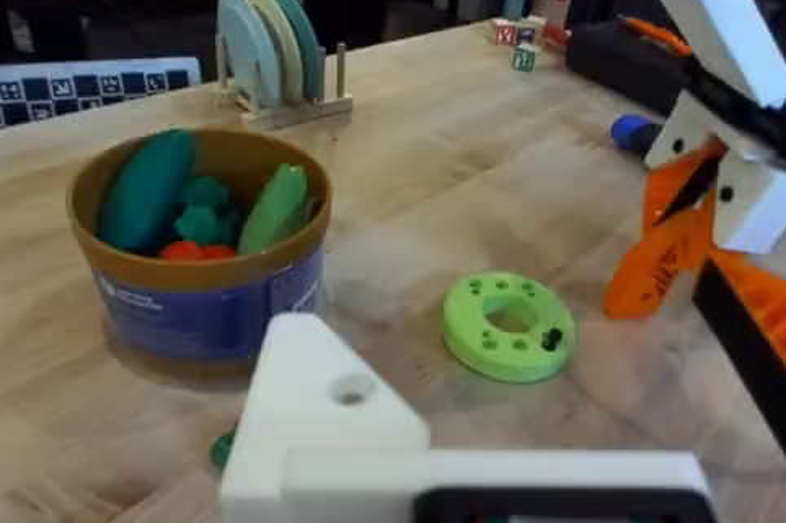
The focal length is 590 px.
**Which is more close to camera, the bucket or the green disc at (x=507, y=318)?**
The bucket sits closer.

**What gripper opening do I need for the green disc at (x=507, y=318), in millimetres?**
I'd estimate 86mm.

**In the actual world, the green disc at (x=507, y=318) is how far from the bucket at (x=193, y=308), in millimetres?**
It's about 211mm.

